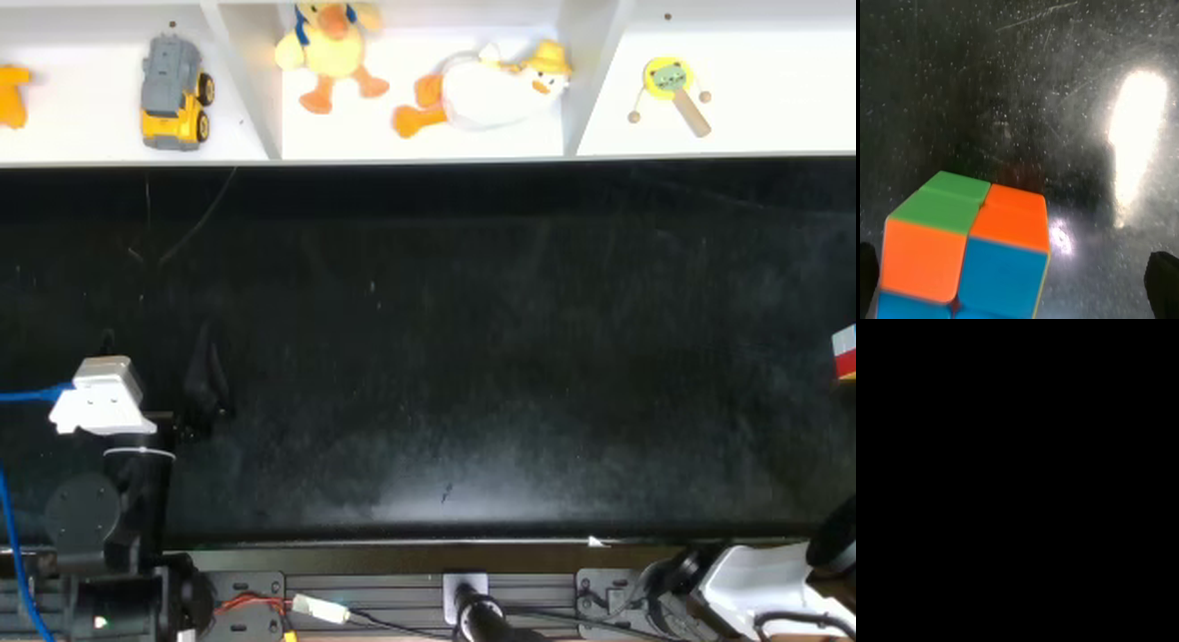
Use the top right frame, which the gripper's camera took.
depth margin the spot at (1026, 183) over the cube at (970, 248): 4.7 centimetres.
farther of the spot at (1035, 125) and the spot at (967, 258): The spot at (1035, 125).
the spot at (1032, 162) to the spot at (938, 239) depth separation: 4.6 centimetres.
